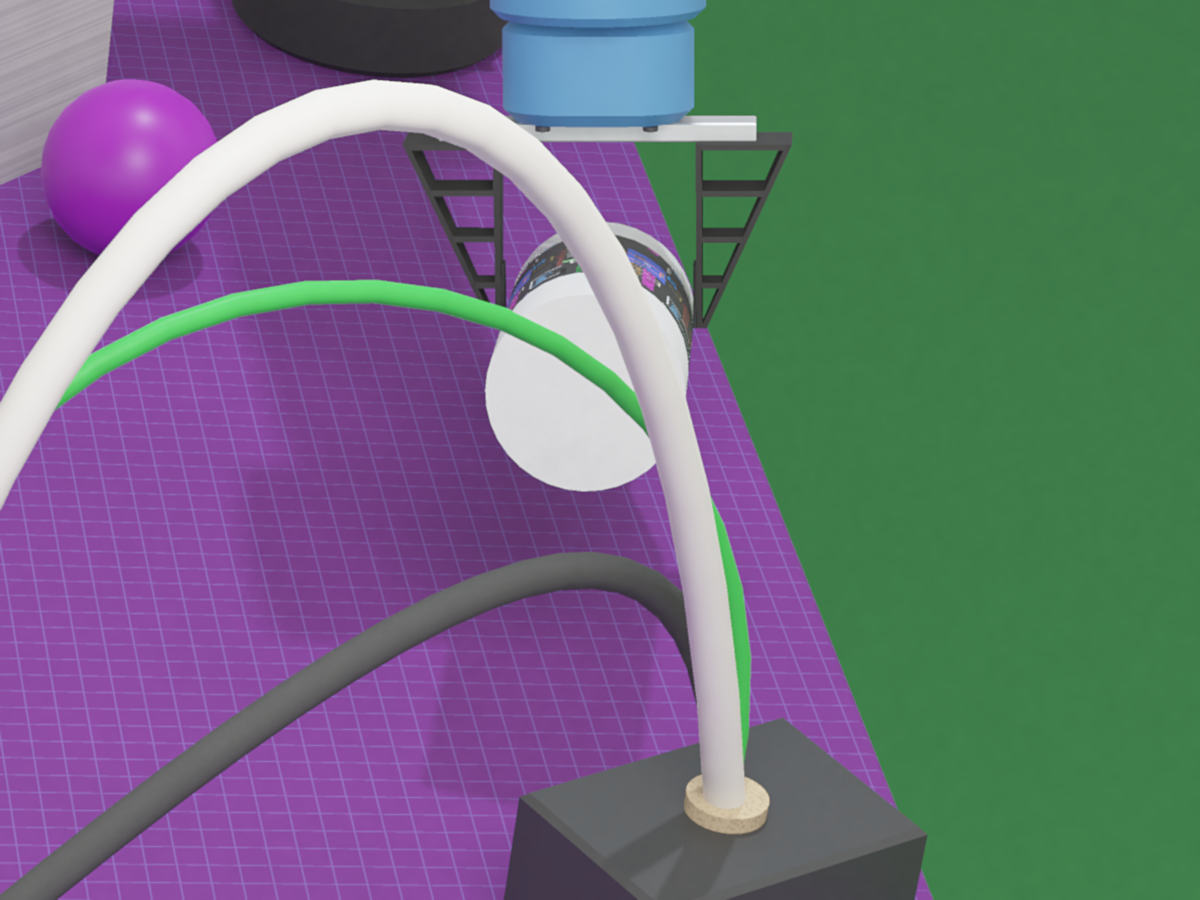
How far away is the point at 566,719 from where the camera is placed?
5.558 ft

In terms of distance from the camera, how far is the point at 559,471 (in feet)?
5.38

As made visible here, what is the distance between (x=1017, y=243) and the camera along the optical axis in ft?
13.40

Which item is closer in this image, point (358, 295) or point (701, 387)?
point (358, 295)

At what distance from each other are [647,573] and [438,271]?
0.44 metres

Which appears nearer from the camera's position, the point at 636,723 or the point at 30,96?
the point at 636,723

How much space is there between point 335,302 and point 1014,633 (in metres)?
2.23

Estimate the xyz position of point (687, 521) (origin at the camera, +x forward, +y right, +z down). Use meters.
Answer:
(1.480, 0.024, 0.019)

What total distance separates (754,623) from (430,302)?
37.6 cm

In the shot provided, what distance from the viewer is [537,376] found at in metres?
1.63

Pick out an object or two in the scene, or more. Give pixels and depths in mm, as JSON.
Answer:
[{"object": "bottle", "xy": [555, 398], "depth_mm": 1634}]

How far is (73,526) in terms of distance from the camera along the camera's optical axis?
175.5 cm

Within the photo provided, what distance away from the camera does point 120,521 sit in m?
1.76

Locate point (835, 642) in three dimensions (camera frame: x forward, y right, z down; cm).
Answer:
(354.7, 15.3, 12.5)

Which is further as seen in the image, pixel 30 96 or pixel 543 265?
pixel 30 96

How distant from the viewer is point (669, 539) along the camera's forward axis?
1.80m

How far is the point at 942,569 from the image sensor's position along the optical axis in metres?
3.65

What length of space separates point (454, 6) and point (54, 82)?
0.18 m
